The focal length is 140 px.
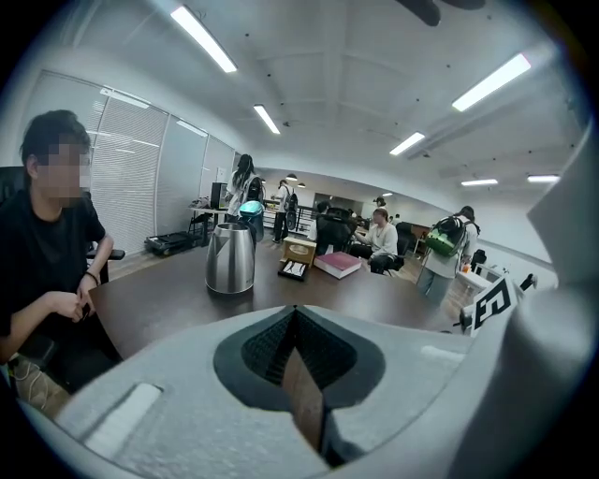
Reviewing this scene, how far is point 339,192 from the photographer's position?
4.930 meters

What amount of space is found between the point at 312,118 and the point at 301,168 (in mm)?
1610

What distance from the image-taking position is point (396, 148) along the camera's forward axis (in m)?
2.521

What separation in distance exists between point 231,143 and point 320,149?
2.697 metres

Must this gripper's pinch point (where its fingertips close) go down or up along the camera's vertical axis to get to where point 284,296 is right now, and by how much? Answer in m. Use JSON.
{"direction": "down", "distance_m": 0.141}

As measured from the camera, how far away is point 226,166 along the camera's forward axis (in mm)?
3420

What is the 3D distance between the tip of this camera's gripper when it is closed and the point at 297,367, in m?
0.228

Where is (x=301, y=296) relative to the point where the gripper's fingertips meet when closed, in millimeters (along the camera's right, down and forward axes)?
(8, 147, 349)

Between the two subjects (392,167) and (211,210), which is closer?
(211,210)

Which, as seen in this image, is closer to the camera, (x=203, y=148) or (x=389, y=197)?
(x=203, y=148)

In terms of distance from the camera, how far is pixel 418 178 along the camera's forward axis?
3.624 meters

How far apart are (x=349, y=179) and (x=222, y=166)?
12.330 feet

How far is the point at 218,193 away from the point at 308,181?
11.877 feet

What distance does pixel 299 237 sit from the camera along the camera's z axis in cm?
474.6

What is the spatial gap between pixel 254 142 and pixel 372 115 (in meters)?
3.836

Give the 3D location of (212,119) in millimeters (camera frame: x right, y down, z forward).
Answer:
(-1942, -2734, 2403)

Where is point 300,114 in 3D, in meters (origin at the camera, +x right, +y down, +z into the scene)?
(0.113, -3.596, 3.365)

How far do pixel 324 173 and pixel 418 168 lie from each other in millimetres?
3237

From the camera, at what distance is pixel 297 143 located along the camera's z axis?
13.613 ft

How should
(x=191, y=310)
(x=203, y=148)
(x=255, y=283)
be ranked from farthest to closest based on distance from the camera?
1. (x=203, y=148)
2. (x=255, y=283)
3. (x=191, y=310)

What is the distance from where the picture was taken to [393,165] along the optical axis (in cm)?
372.7

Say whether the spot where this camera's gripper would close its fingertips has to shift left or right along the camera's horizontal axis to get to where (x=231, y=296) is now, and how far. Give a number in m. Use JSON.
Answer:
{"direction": "left", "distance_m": 0.206}

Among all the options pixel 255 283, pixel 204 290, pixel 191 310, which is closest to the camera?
pixel 191 310

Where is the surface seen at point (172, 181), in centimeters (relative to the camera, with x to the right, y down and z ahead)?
(-231.7, -103.4, 202.9)

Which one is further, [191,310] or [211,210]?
[211,210]

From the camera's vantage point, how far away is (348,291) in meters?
0.530

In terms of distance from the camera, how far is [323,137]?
393.2cm
